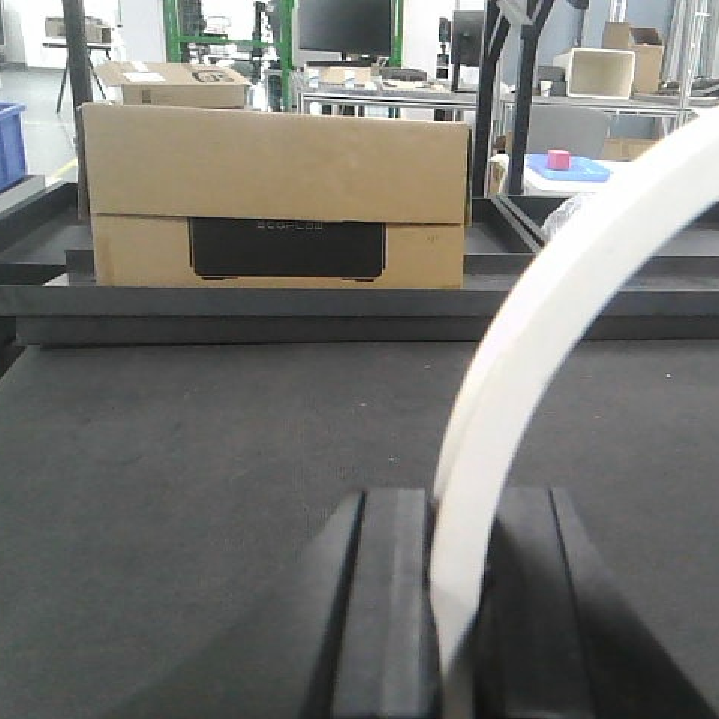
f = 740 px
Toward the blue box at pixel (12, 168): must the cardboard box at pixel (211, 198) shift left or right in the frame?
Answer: Left.
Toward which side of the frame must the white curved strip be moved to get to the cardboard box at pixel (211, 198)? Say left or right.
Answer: Left.
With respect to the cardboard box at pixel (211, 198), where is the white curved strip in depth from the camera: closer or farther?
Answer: Closer.
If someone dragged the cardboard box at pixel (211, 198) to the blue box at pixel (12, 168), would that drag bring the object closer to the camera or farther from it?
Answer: Farther.
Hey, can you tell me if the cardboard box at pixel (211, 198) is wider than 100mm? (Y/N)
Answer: Y.
